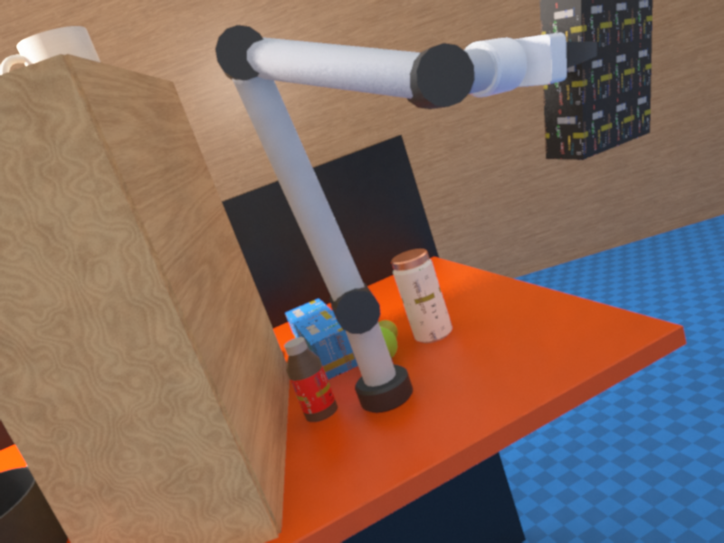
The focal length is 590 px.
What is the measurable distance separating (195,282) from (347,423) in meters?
0.31

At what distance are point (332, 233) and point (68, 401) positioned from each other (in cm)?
35.4

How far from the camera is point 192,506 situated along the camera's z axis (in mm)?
620

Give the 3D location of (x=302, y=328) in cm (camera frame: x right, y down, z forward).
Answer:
(-10.3, 10.0, 102.8)

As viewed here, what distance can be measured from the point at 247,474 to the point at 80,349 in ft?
0.68

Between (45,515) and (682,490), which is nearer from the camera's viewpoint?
(45,515)

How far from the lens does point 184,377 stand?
1.914 feet

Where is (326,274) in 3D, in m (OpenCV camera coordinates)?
(-0.047, 0.004, 0.775)

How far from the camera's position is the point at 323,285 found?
4.365 feet

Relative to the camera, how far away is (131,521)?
0.62 metres

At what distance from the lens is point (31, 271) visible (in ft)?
1.78

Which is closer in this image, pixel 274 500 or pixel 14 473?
pixel 274 500

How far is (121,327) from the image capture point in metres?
0.56

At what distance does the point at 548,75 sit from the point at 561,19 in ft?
0.48

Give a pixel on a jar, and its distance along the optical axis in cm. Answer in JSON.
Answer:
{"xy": [422, 296], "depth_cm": 94.2}

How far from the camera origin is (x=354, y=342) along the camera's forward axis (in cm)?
80.4

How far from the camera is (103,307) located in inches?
21.97

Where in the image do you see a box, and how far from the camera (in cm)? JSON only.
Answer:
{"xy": [323, 337], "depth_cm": 95.9}

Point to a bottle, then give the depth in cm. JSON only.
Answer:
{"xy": [309, 381], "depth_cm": 83.1}

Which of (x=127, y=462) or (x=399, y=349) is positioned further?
(x=399, y=349)
